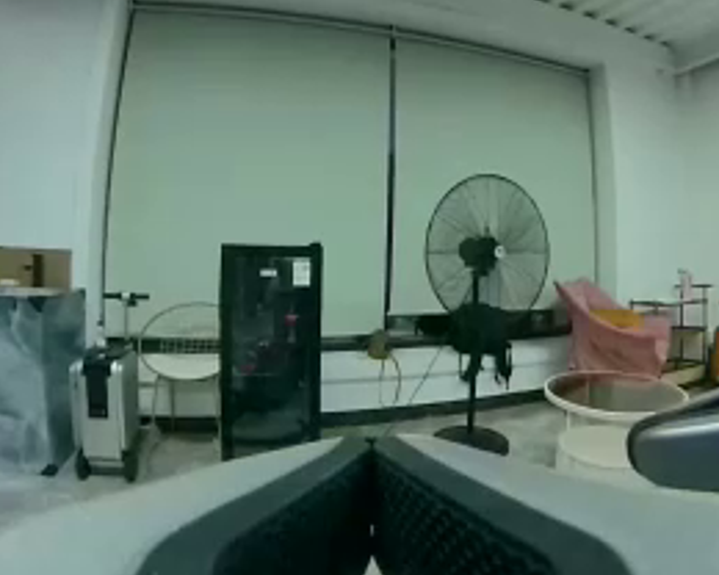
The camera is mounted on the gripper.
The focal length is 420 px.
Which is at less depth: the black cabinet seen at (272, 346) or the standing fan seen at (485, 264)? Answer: the black cabinet
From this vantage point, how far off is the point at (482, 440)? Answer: 2.20 m
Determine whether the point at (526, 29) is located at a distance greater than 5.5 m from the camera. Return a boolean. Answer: false
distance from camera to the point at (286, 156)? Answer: 2.53 m
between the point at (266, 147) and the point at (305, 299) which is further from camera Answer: the point at (266, 147)
